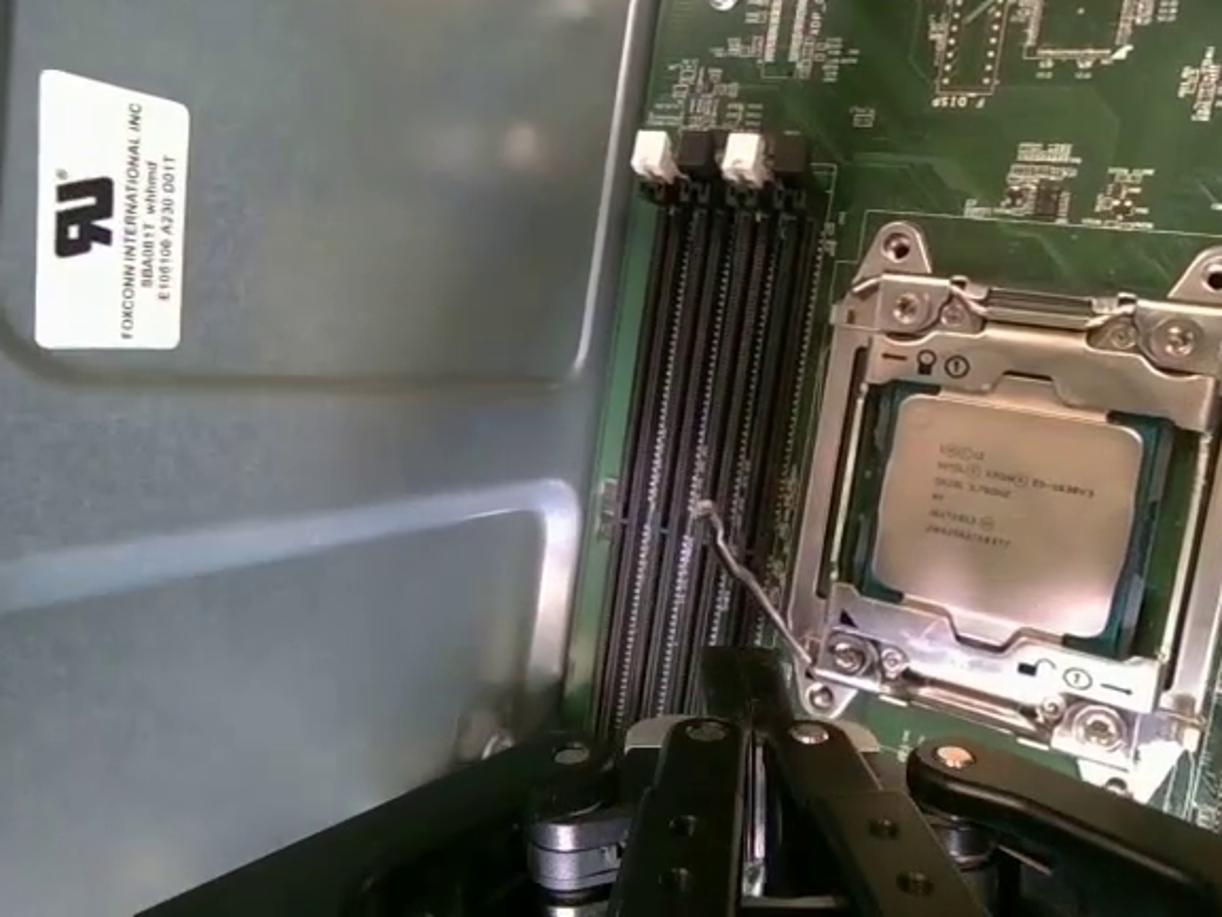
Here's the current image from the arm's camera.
Width of the cpu please.
Answer: 4.3 cm
What distance is there between the cpu at (1011, 513) and the motherboard at (1100, 113)?
Answer: 7.4 cm
I want to know how far the cpu is from the camera.
Answer: 15.1 cm
